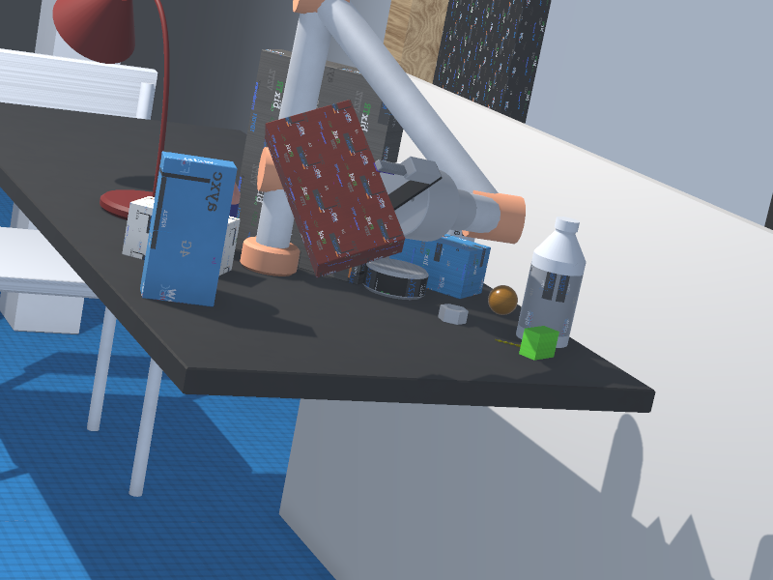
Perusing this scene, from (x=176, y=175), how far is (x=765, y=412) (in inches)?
33.04

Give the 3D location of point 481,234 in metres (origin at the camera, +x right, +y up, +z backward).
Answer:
(0.115, 0.067, -2.015)

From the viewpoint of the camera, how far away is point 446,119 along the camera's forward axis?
9.996 ft

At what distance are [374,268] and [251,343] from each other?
0.371 metres

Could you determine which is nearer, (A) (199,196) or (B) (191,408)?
(A) (199,196)

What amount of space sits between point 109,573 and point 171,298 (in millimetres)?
1319

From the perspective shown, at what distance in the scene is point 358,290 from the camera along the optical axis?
2216mm

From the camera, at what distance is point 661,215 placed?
2438mm

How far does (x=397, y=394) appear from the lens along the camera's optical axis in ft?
6.123

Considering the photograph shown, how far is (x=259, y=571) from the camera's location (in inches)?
129.99

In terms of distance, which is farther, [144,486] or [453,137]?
[144,486]

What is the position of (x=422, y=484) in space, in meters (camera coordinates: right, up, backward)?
(0.066, -0.353, -3.037)

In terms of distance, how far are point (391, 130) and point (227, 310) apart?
37.3cm

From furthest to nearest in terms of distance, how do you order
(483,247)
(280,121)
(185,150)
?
(185,150)
(483,247)
(280,121)

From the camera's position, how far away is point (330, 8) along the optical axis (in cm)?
208.4

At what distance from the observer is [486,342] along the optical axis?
2.081 m

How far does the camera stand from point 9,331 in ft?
14.772
